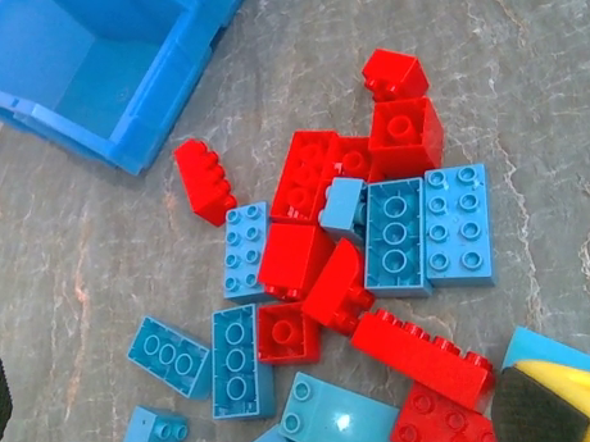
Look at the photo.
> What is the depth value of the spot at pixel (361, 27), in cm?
38.5 centimeters.
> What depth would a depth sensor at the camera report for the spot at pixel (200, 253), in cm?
37.6 centimeters.
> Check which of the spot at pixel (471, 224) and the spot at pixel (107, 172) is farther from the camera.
The spot at pixel (107, 172).
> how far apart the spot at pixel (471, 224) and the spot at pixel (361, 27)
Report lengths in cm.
19.3 centimeters.
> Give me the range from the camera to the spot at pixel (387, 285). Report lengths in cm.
28.7 centimeters.
